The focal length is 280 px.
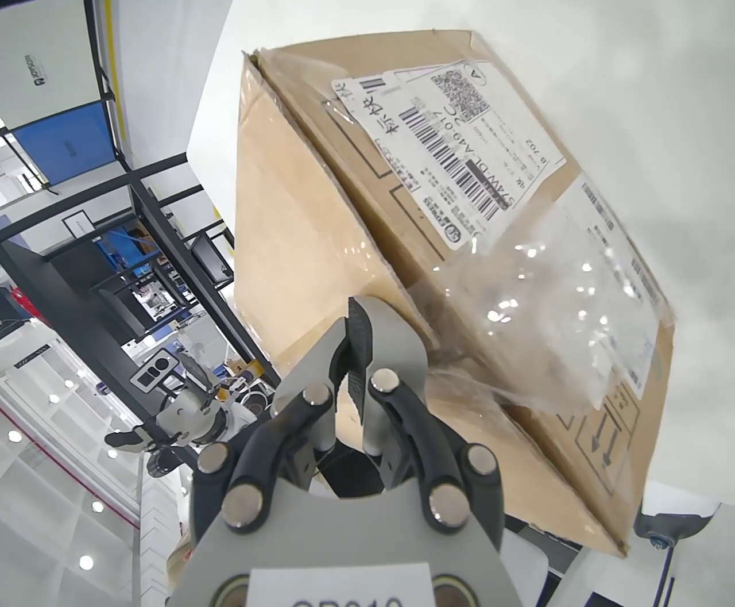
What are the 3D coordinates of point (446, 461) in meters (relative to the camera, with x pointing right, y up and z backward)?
(0.020, -0.036, -0.064)

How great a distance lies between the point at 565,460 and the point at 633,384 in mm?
64

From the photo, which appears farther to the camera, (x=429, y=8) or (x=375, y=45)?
(x=429, y=8)

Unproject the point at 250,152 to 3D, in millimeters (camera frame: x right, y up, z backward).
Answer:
(-46, 66, -116)

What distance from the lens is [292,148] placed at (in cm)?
9.5

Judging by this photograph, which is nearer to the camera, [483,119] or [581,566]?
[483,119]

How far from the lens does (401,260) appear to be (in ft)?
0.31

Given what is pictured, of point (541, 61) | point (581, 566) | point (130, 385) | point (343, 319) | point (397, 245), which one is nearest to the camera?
point (397, 245)

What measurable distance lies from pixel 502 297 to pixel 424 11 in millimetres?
211

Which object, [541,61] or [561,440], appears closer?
[561,440]

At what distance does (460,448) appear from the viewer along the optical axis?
70mm

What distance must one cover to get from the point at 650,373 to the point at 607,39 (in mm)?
177

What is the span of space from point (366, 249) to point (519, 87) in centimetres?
15.3

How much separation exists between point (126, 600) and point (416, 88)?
222.12 inches

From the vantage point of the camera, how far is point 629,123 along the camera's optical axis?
140 millimetres

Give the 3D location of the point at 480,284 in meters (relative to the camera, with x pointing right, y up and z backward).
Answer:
(0.042, 0.007, -0.096)

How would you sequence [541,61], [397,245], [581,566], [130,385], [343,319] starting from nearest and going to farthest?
[397,245] → [343,319] → [541,61] → [581,566] → [130,385]

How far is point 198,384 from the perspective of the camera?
14.52 inches

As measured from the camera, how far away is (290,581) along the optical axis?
47mm

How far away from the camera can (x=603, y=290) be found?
12.9cm

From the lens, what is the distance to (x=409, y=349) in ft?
0.29

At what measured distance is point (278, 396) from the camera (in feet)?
0.29
